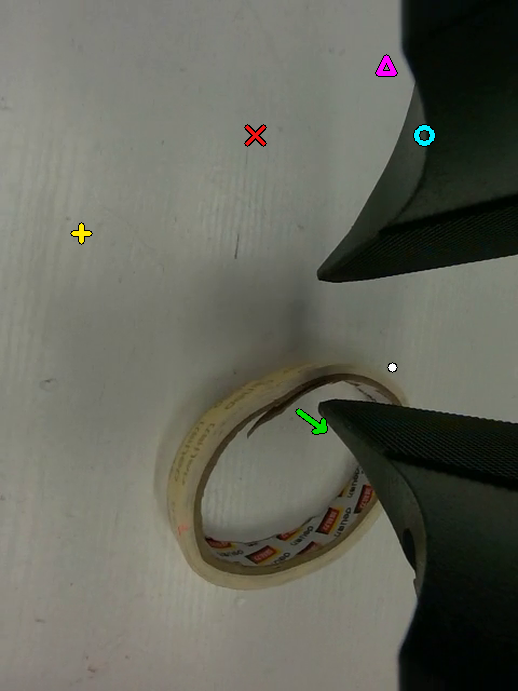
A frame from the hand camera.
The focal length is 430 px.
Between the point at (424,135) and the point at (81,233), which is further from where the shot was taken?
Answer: point at (81,233)
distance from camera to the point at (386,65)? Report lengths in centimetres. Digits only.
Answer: 19.2
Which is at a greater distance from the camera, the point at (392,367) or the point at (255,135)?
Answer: point at (392,367)
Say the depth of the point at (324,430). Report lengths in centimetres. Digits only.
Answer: 18.3
